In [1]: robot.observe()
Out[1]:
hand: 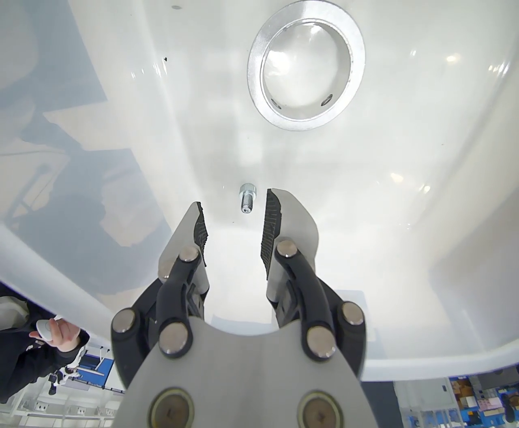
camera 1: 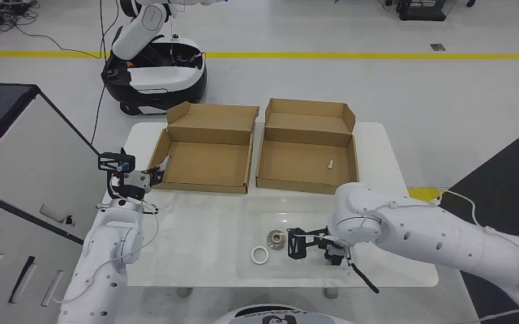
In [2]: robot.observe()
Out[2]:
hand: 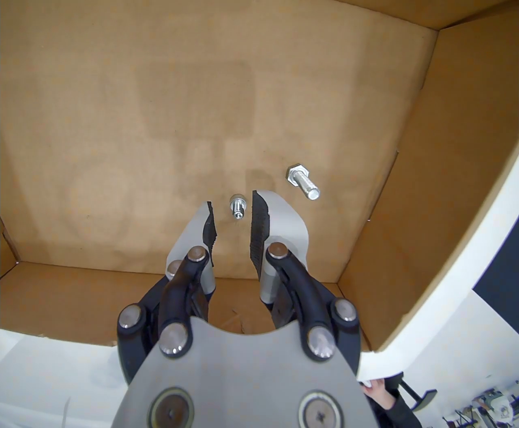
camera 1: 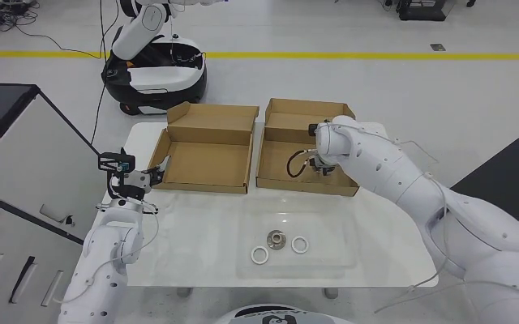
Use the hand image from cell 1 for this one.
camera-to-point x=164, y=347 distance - 5 cm
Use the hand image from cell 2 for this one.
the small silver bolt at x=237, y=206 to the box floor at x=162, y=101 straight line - 8 cm
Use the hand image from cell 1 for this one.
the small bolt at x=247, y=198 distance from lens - 14 cm
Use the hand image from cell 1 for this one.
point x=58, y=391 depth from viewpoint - 299 cm
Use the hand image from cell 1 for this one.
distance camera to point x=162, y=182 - 14 cm
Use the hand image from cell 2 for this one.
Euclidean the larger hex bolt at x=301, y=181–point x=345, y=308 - 7 cm
